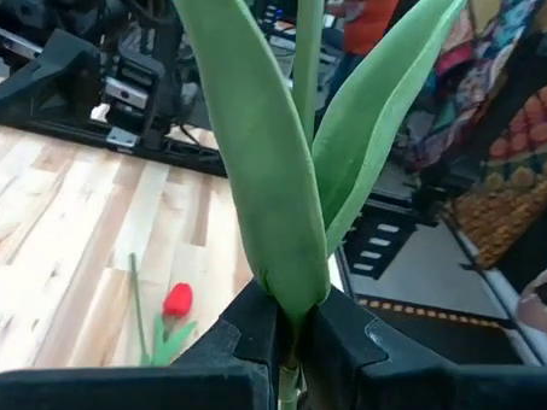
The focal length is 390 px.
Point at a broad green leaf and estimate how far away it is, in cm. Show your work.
Location: (254, 118)
Opposite edges: (226, 166), (306, 143)
Size in pixels = √((306 - 226)² + (166 - 143)²) = 83 px
Actual size ≈ 1.8 cm
Depth = focal length · actual size / size in pixels = 390 · 1.8 / 83 = 8.5 cm
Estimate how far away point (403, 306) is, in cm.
197.7
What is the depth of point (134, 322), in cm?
48.0
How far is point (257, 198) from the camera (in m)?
0.084
